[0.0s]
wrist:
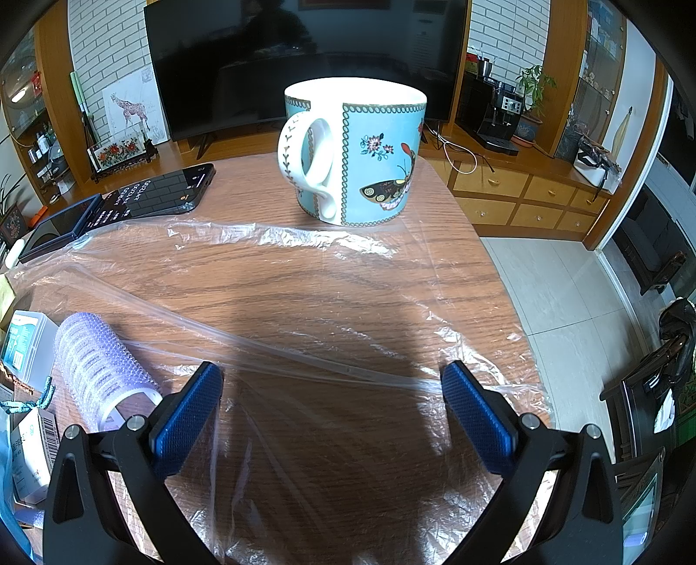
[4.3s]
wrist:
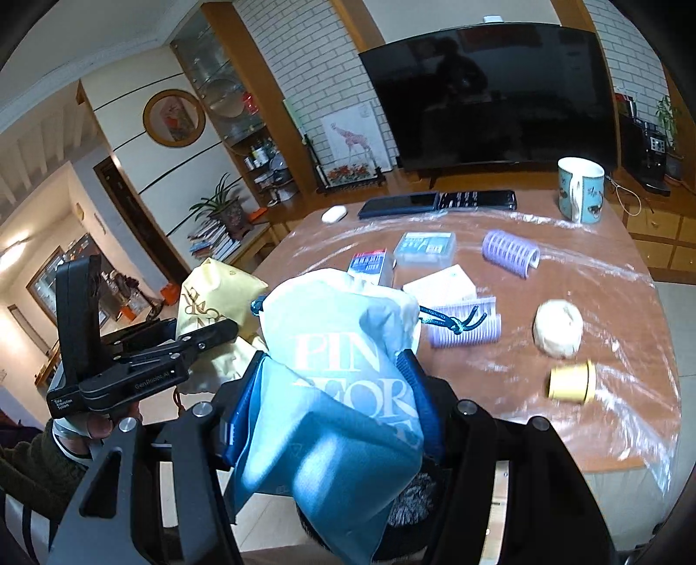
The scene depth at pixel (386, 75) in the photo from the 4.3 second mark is 97.2cm.
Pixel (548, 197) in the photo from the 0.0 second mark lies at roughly 109.2cm from the camera.
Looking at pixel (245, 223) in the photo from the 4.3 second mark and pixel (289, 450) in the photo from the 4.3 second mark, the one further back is pixel (245, 223) in the photo from the 4.3 second mark.
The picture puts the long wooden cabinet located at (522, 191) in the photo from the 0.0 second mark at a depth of 107.6cm.
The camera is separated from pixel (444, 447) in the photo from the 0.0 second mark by 9.2cm.
